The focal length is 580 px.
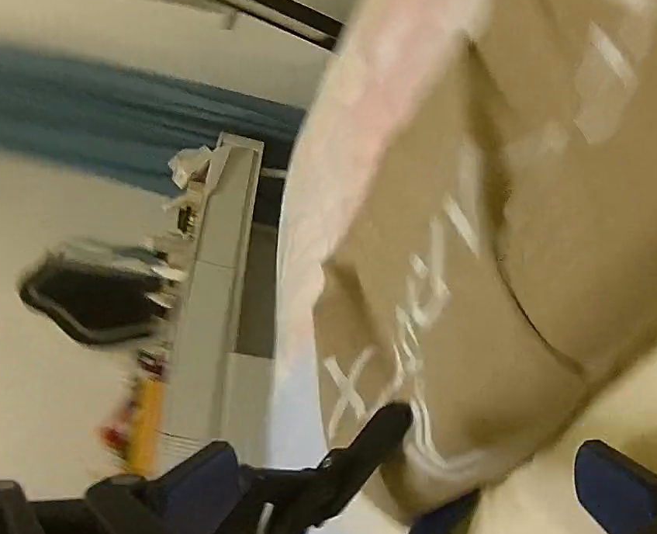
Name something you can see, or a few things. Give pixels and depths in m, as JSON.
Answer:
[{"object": "dark chair", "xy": [89, 302], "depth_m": 1.806}]

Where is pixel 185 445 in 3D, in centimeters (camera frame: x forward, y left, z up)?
(129.7, 34.7, -41.3)

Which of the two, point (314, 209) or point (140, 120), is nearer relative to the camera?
point (314, 209)

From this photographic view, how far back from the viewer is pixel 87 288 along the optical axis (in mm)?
1836

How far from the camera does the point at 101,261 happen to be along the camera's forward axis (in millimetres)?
1921

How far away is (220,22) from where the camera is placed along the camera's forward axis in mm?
1815

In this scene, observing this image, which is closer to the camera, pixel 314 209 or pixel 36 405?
pixel 314 209

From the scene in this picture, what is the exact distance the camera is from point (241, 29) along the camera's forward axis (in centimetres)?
183.7

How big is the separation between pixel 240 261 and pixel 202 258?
0.116 m

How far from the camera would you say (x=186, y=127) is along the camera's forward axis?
79.40 inches

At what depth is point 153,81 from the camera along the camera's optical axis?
189.6cm

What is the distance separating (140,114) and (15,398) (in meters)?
1.052

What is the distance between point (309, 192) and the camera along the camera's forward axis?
663mm

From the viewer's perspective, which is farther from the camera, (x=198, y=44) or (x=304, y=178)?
(x=198, y=44)

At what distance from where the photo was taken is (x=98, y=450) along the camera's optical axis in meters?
1.574

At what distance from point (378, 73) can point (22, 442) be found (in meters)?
1.517

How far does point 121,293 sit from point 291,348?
144.1cm

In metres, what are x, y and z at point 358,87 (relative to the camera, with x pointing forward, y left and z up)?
(0.588, -0.028, 0.189)
